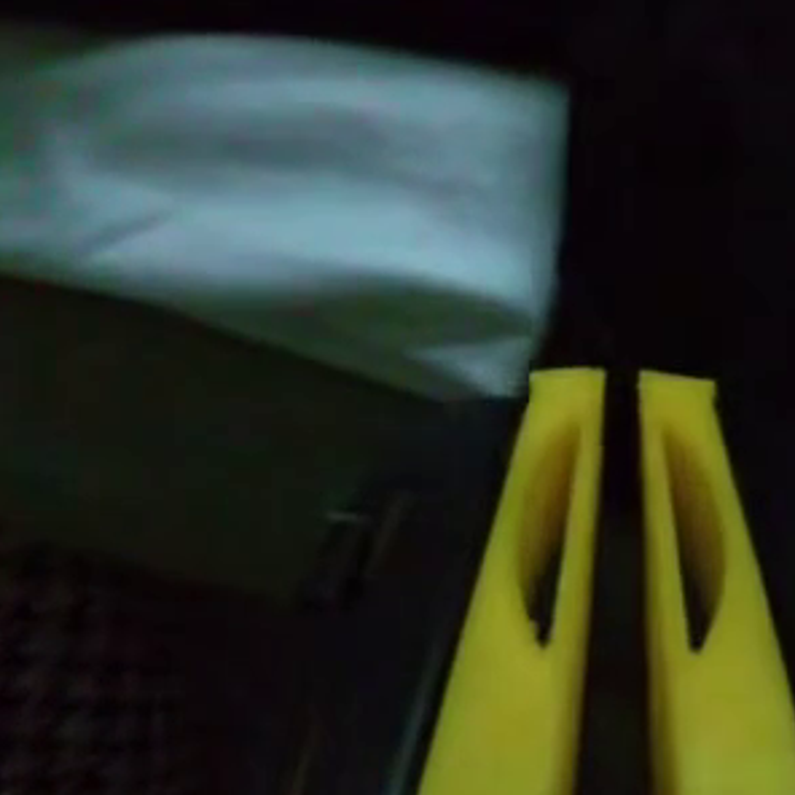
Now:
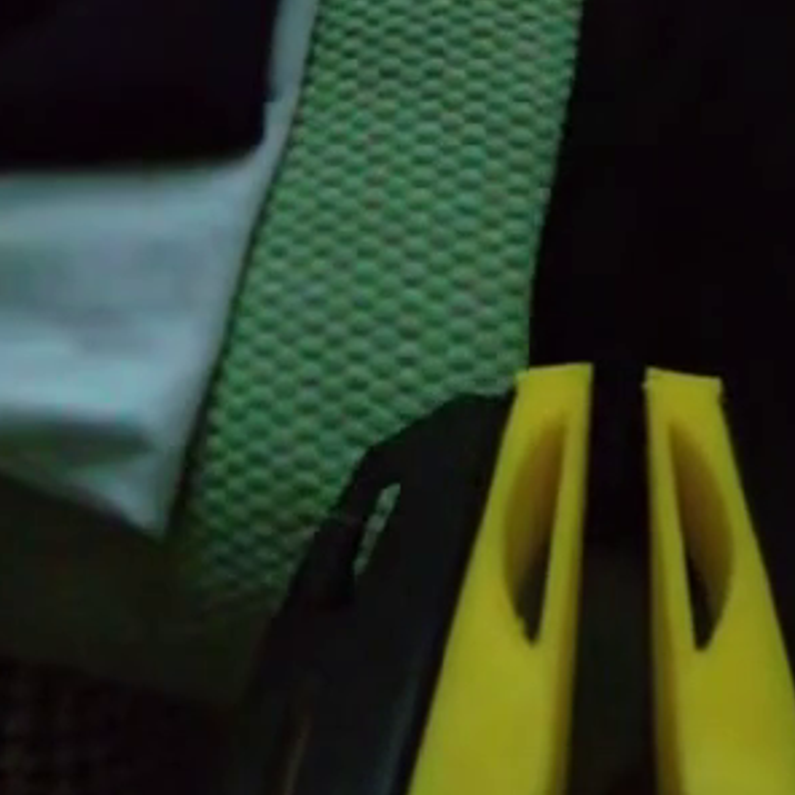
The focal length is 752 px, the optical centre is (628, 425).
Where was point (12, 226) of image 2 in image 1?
[347, 94]
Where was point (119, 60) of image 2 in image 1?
out of view
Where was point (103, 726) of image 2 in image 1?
[162, 700]
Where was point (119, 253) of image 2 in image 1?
[478, 141]
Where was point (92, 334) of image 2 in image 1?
[454, 212]
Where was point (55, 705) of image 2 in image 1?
[121, 671]
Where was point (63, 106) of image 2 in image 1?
out of view
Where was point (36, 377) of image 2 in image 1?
[387, 245]
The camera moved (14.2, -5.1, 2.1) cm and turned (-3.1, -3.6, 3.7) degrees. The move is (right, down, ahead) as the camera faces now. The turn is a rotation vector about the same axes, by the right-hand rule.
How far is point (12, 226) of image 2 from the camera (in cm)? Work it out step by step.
In image 1: (347, 94)
Lens distortion: too large to triangulate
Depth by eye ≈ 22.5 cm
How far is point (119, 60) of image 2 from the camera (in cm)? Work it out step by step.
In image 1: out of view, so can't triangulate
Depth by eye ≈ 22.6 cm
